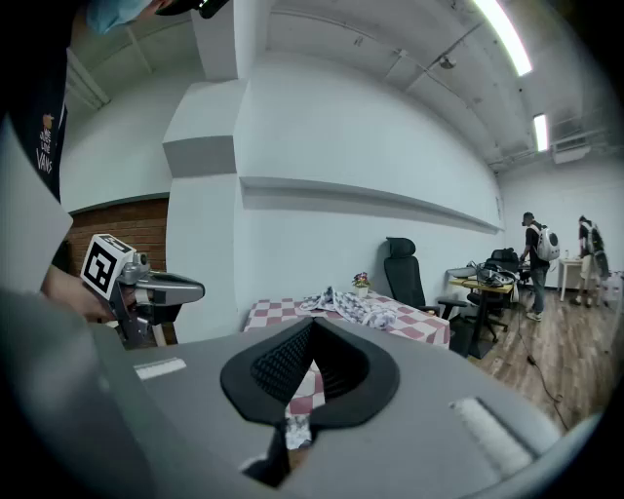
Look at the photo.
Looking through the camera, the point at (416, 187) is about 1.069 metres away.
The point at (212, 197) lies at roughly 0.657 metres from the camera.
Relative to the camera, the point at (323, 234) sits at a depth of 1.007 metres.
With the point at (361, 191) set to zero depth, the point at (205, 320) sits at -0.376 metres.
